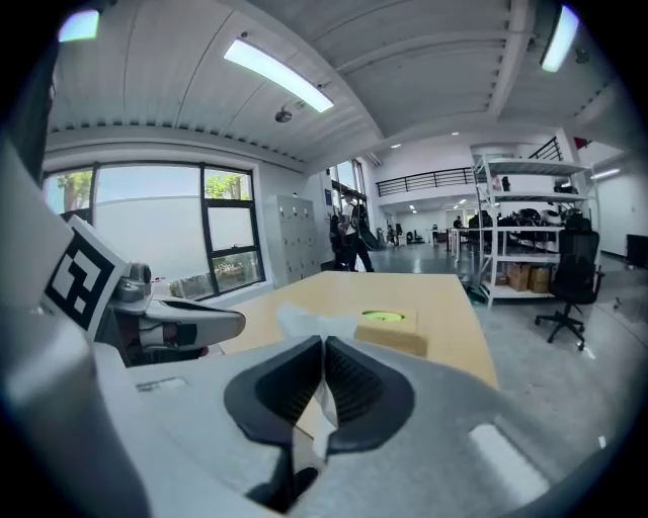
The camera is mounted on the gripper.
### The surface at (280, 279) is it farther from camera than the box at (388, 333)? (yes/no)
yes

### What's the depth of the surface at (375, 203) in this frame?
The camera sees the surface at (375, 203) at a depth of 4.93 metres.

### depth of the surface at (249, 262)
From the viewpoint of this photo, the surface at (249, 262) is 2.71 metres away.

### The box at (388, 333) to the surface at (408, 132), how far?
In the real scene, the box at (388, 333) and the surface at (408, 132) are separated by 3.08 metres, point to point.

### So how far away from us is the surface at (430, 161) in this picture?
The camera is separated from the surface at (430, 161) by 3.56 metres.

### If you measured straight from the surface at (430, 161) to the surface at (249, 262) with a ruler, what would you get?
The surface at (430, 161) and the surface at (249, 262) sit about 5.54 metres from each other.

